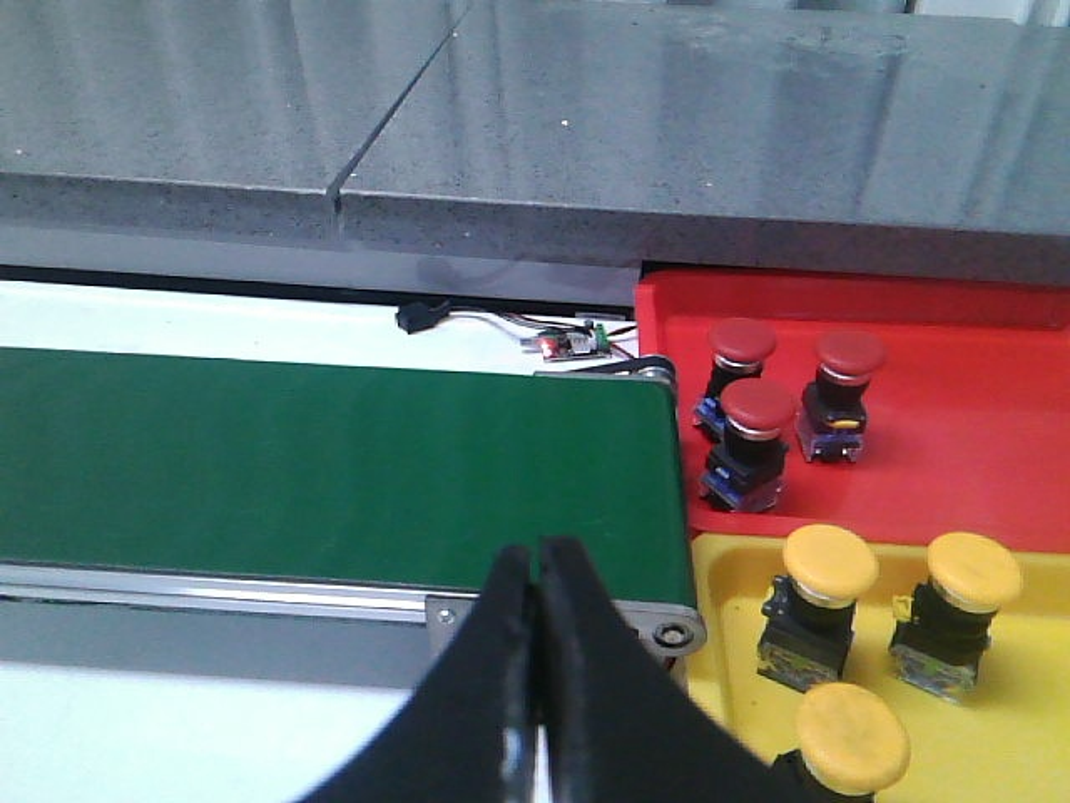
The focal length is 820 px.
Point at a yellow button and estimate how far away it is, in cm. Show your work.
Location: (853, 740)
Opposite edges: (799, 738), (908, 738)
Span in pixels = 908 - 799 = 109 px
Physical span ≈ 3.6 cm
Depth = focal length * physical span / span in pixels = 820 * 3.6 / 109 = 27.1 cm
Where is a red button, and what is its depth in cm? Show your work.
Location: (741, 338)
Opposite edges: (711, 340), (774, 340)
Span in pixels = 774 - 711 = 63 px
Physical span ≈ 3.5 cm
Depth = focal length * physical span / span in pixels = 820 * 3.5 / 63 = 45.6 cm
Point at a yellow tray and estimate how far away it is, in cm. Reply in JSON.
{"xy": [993, 748], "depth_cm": 35.4}
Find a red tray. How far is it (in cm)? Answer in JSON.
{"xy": [967, 402], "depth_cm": 53.4}
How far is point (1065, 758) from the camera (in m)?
0.350
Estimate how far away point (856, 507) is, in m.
0.463
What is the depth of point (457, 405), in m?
0.430
